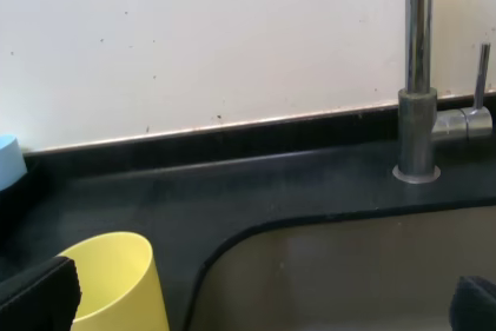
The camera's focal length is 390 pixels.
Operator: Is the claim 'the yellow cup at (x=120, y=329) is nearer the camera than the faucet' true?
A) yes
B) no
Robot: A)
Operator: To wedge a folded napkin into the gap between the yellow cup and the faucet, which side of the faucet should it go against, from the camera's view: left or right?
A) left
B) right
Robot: A)
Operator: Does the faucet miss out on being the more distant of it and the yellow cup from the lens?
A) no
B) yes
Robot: A)
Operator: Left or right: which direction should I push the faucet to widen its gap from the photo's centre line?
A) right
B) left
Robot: A)
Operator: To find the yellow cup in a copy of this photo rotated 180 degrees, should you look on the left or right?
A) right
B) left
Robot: A)
